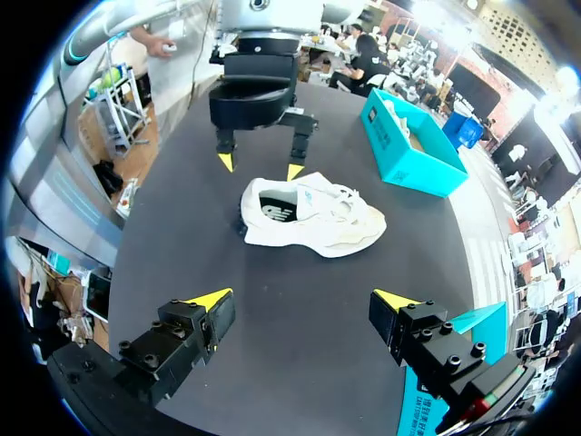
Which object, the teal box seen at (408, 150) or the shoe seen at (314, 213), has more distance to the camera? teal box
